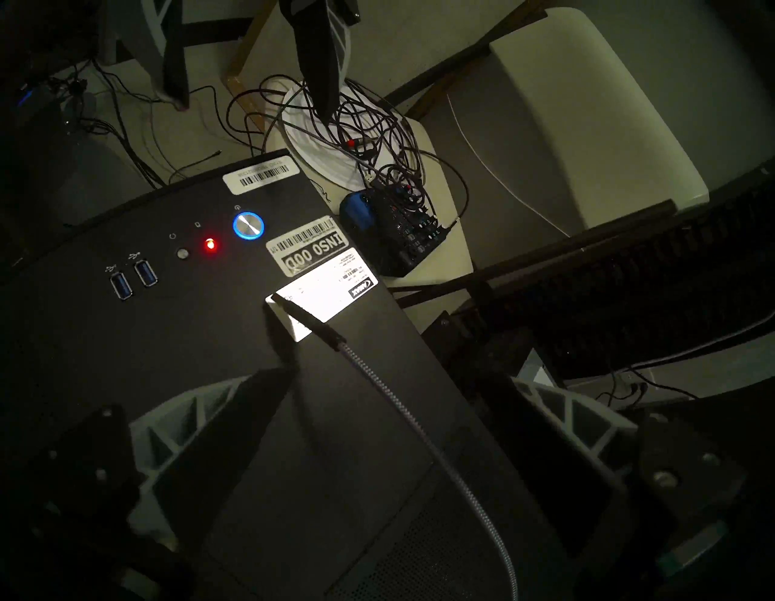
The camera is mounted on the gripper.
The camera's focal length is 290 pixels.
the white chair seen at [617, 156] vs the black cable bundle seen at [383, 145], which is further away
black cable bundle
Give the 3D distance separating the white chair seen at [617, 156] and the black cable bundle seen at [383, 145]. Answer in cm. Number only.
42.0
